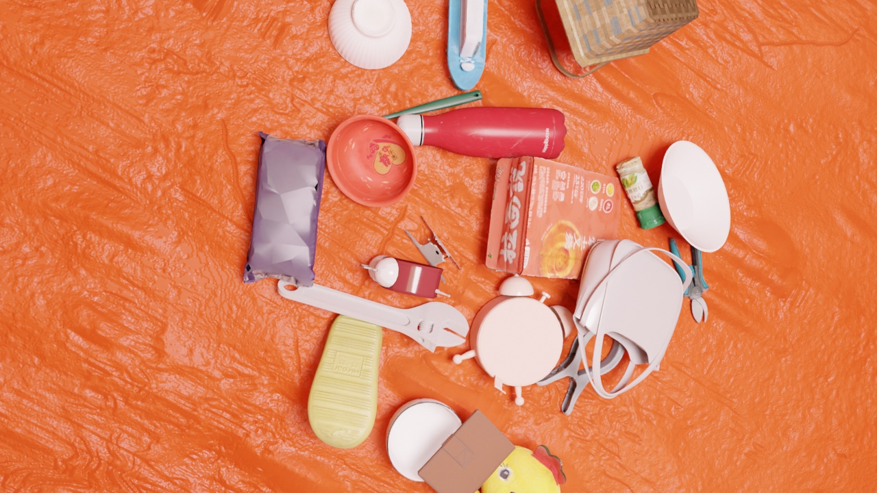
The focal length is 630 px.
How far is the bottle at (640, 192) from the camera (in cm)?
96.6
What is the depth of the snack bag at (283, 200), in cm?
85.3
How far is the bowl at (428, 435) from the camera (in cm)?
90.1
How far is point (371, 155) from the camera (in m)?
0.842
